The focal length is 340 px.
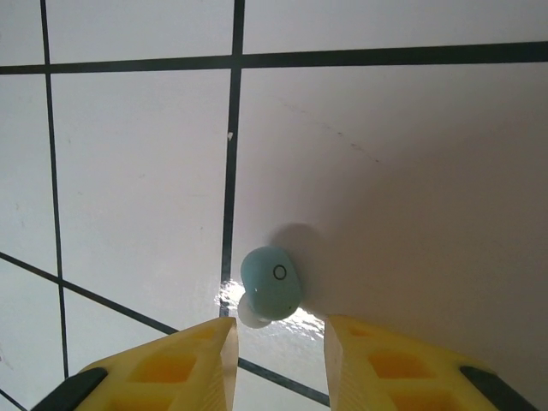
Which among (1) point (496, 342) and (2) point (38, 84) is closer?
(1) point (496, 342)

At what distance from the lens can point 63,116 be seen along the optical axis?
0.146m

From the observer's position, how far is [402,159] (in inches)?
3.29

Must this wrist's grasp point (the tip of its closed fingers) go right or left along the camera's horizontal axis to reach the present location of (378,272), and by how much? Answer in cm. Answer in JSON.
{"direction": "right", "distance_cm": 2.6}

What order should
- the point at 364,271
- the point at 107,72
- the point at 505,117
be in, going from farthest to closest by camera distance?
the point at 107,72 → the point at 364,271 → the point at 505,117

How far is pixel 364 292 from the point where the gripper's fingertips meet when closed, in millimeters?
26

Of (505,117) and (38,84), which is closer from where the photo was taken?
(505,117)

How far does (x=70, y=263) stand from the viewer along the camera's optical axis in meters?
0.161

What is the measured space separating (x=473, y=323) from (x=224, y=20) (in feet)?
0.352

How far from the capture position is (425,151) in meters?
0.081

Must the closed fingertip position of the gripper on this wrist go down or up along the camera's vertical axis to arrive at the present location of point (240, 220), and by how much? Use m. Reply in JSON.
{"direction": "up", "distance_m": 0.031}

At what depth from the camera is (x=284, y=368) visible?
0.362 feet

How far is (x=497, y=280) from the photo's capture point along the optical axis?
0.255 ft

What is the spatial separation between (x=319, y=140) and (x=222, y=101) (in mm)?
35

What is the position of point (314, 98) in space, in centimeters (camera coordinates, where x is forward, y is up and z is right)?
(9.2, 3.0, 1.1)

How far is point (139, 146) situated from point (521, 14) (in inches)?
4.63

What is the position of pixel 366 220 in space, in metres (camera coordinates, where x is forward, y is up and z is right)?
(0.090, -0.003, 0.025)

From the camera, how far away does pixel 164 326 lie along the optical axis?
135 mm

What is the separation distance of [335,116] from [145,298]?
0.104 metres

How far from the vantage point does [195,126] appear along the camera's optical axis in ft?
0.369

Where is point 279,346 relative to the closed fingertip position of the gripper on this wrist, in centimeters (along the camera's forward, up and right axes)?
(1.7, -1.0, 0.0)

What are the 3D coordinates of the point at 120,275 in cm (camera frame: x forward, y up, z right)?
(14.4, -2.8, -6.6)

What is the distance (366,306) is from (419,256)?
0.068 feet

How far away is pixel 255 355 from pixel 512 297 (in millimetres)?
78

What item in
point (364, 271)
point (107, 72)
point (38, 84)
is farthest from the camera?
point (38, 84)

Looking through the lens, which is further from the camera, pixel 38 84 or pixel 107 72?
pixel 38 84

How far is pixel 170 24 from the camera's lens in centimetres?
11.1
